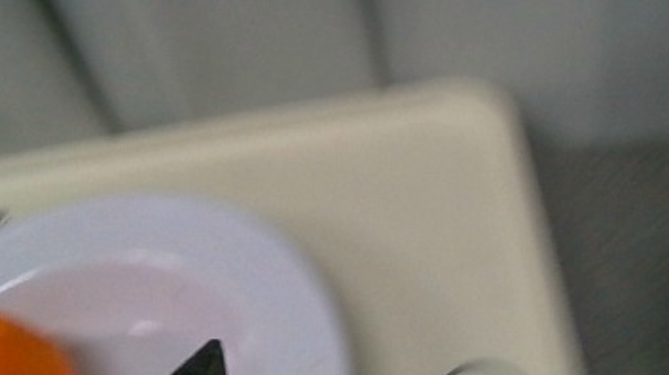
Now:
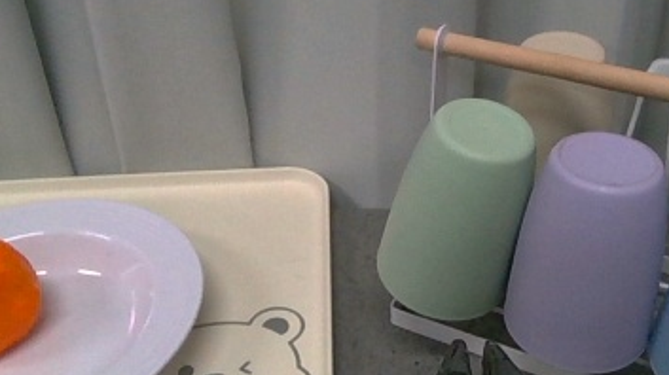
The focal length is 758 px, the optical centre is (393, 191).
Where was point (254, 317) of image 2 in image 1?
out of view
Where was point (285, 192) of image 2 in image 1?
[444, 127]
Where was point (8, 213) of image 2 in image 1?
[18, 223]
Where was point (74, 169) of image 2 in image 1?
[111, 123]
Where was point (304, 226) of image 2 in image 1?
[483, 186]
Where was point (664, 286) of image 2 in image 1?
out of view
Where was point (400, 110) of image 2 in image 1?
out of view
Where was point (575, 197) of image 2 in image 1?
out of view
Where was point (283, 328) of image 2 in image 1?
out of view
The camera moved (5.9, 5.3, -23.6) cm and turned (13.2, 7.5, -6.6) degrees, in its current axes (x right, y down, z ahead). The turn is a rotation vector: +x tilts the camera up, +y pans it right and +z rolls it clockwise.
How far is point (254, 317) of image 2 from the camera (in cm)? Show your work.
In image 1: out of view, so can't triangulate
Depth by eye: about 49.4 cm
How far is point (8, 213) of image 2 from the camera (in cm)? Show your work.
In image 1: (18, 223)
Lens distortion: small
Without the rotation = (18, 223) rotated by (-13.2, -7.5, 6.6) degrees = (-142, 357)
Parallax in x = -142 - 8 = -150 px
Pixels from centre = -142 - 393 = -535 px
Depth = (focal length * move right - pixels from centre * move ahead) / parallax = (758 * 5.9 - (-535) * (-23.6)) / (-150) = (4472.2 - 12626) / (-150) = -8153.8 / (-150) = 54.4 cm
